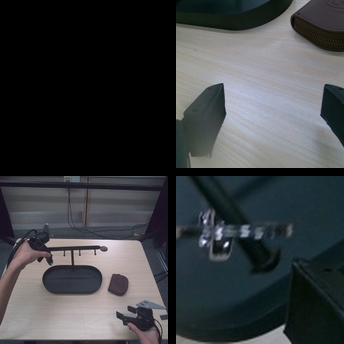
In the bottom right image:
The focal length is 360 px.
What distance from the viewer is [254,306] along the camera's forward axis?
0.27m

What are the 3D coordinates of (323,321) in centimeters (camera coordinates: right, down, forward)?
(1.4, 1.4, 9.0)

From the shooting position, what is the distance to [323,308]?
3.52 inches

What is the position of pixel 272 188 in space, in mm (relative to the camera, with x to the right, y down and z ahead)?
(7, -51, 267)

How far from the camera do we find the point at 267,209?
0.879ft

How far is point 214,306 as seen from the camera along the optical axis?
26.5 cm

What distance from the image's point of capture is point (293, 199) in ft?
0.90

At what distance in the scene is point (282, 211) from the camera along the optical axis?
27.2 cm

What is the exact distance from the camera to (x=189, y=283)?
257mm

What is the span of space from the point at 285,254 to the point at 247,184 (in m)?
0.06

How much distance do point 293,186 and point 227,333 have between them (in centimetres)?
11.7

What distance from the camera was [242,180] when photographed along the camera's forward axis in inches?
10.24

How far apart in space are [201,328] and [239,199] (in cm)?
9.8

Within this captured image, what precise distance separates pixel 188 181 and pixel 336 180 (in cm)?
10.8

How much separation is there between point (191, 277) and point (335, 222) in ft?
0.37

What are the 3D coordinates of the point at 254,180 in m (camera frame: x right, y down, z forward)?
(-0.005, -0.057, 0.263)

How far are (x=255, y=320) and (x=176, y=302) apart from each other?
0.199ft

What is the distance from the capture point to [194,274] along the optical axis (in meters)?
0.26
